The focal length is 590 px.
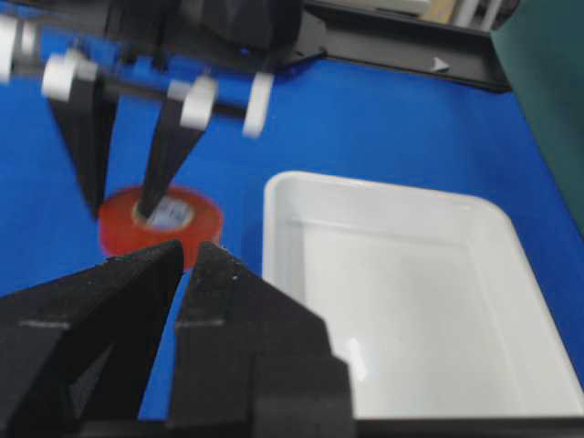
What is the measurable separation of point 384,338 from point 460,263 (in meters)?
0.122

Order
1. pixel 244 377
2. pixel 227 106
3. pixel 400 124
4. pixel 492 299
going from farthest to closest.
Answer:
pixel 400 124, pixel 492 299, pixel 227 106, pixel 244 377

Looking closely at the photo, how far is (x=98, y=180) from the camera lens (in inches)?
13.10

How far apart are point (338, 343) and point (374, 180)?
20.9 centimetres

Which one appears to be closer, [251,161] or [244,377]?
[244,377]

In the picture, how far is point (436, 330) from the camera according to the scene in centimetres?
46.4

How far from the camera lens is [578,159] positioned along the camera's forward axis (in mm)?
614

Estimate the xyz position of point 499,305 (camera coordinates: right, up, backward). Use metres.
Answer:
(0.172, -0.063, -0.483)

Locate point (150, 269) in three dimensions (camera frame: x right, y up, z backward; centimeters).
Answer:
(-2.5, -0.8, -10.8)

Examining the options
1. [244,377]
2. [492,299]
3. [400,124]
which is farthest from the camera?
[400,124]

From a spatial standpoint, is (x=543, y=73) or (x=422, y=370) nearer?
(x=422, y=370)

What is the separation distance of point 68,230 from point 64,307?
42.3 centimetres

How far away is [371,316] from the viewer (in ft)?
1.522

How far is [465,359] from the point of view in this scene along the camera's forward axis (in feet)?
1.463

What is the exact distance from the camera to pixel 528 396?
422 millimetres

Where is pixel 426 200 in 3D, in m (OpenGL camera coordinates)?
(0.121, 0.024, -0.521)

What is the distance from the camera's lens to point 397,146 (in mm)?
647

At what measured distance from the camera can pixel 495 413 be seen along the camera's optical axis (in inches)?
16.31

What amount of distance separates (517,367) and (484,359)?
0.080 feet

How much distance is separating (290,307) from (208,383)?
0.072 feet

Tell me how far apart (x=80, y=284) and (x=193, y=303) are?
0.069 ft

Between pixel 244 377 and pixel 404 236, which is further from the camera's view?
pixel 404 236

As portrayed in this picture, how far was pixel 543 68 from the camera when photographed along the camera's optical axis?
2.316ft
